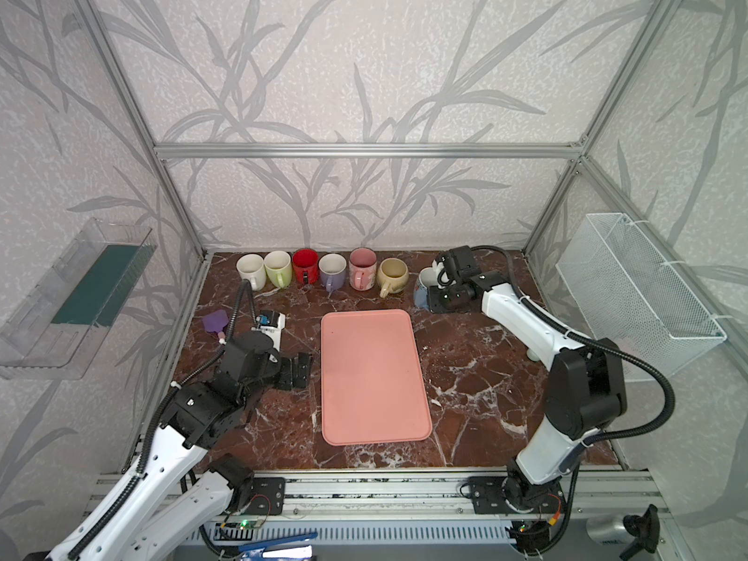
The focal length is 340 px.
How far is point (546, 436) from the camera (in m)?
0.570
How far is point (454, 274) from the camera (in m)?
0.721
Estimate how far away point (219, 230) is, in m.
1.212
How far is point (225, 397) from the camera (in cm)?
51.4
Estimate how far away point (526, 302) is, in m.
0.585
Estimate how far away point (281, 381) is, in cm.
63.4
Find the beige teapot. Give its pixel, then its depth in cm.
(392, 273), 110.8 cm
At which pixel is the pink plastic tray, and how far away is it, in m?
(371, 374), 0.932 m
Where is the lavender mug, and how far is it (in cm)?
(333, 267), 112.3 cm
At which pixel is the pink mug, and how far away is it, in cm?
(362, 266), 103.1 cm
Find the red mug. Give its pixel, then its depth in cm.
(305, 261), 109.8 cm
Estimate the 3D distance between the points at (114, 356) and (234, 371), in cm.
53.3
